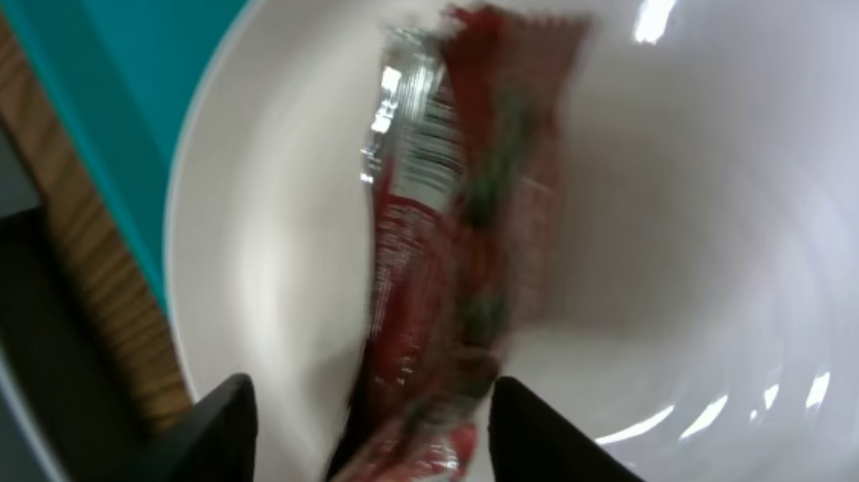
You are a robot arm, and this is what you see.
Direction to move the gripper sideways, away from the white bowl @ (688, 351): left.
In the photo, the wrapper @ (461, 153) appears, relative to the white bowl @ (688, 351), more to the left.
The answer for where the white bowl @ (688, 351) is vertically in the image relative to the wrapper @ (461, 153) is down.
